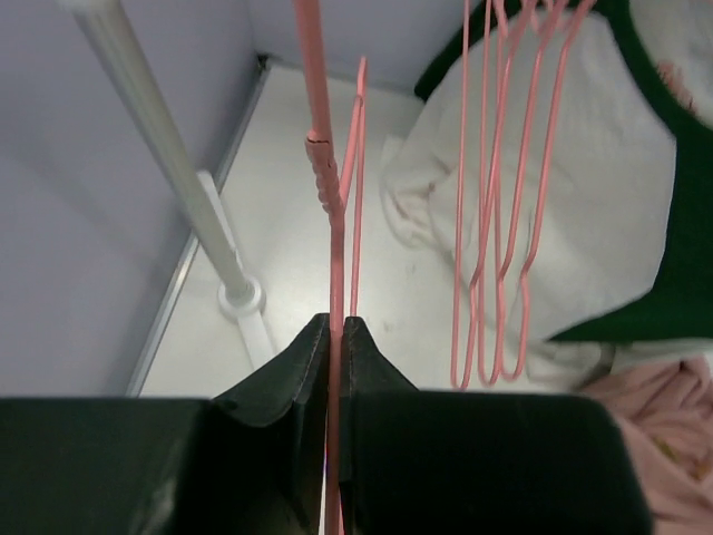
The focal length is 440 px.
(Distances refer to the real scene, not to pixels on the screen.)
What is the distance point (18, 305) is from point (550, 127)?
1.691ft

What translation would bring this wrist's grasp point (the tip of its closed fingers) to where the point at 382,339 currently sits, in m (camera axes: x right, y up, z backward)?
(0.044, -0.066, -0.405)

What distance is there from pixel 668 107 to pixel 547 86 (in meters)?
0.133

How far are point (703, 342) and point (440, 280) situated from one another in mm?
284

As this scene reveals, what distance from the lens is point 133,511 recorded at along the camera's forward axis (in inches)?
1.15

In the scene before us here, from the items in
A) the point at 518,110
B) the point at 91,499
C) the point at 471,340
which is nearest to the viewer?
the point at 91,499

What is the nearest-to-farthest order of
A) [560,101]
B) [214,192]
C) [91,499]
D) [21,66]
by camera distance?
[91,499] < [21,66] < [560,101] < [214,192]

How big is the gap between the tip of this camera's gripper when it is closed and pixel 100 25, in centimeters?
15.9

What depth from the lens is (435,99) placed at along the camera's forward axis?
57.4 cm

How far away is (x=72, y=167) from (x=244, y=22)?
15.64 inches

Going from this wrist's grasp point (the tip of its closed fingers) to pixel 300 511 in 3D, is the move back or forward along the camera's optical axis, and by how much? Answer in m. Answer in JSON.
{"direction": "back", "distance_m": 0.078}

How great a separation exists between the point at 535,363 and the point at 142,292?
490 millimetres

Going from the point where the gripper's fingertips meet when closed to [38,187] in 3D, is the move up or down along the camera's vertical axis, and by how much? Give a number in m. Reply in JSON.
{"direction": "up", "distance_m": 0.085}

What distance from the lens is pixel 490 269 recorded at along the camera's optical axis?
547 millimetres

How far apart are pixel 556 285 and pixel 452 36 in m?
0.365

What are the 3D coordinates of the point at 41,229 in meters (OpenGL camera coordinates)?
(-0.254, 0.037, -0.353)

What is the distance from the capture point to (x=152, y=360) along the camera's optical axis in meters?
0.542

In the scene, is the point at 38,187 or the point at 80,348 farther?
the point at 80,348

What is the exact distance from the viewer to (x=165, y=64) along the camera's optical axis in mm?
469

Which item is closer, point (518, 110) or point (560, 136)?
point (560, 136)

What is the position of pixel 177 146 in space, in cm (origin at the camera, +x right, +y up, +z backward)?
(-10.5, 7.7, -26.1)

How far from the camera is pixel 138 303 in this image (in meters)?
0.525

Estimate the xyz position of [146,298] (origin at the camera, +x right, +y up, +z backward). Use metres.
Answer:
(-0.256, -0.030, -0.540)

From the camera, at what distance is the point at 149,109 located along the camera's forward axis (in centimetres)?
22.3

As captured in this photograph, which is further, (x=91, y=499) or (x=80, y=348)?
(x=80, y=348)

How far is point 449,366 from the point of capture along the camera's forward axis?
0.546m

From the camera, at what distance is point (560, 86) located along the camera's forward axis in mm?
406
